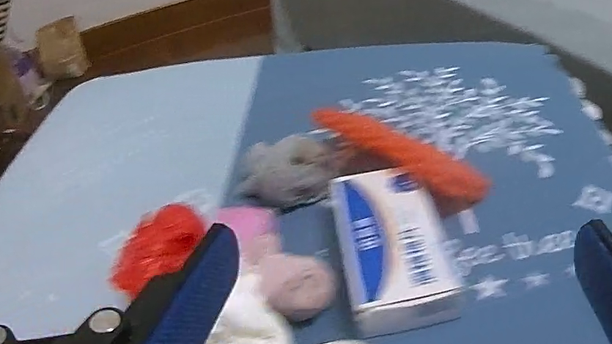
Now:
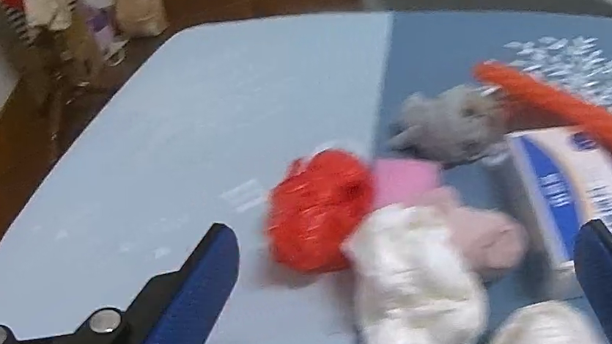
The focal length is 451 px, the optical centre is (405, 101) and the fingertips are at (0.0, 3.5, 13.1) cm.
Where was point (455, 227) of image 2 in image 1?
[266, 272]
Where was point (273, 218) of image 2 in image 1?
[118, 268]
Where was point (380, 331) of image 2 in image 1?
out of view
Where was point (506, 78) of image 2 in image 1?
[339, 123]
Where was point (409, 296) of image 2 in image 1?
[219, 334]
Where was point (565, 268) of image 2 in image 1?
[365, 308]
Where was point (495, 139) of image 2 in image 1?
[329, 182]
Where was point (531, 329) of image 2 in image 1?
out of view
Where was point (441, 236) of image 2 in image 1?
[252, 281]
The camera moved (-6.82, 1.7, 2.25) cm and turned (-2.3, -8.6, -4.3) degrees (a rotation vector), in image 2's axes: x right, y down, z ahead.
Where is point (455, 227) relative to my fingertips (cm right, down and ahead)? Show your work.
Same point in image 1: (266, 272)
Lens distortion: too large to triangulate
Estimated depth ~ 20.0 cm
Right of the camera ~ 2.3 cm
Down from the camera ~ 5.8 cm
From the fingertips = (right, down, depth) - fingertips = (2.3, 5.8, 20.0) - (0.0, 3.5, 13.1) = (2.3, 2.3, 6.9) cm
Between the fingers? no
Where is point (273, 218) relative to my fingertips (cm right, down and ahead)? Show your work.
Same point in image 1: (118, 268)
Lens distortion: too large to triangulate
Estimated depth ~ 19.2 cm
Right of the camera ~ -5.9 cm
Down from the camera ~ 5.3 cm
From the fingertips = (right, down, depth) - fingertips = (-5.9, 5.3, 19.2) - (0.0, 3.5, 13.1) = (-5.9, 1.8, 6.1) cm
Between the fingers? no
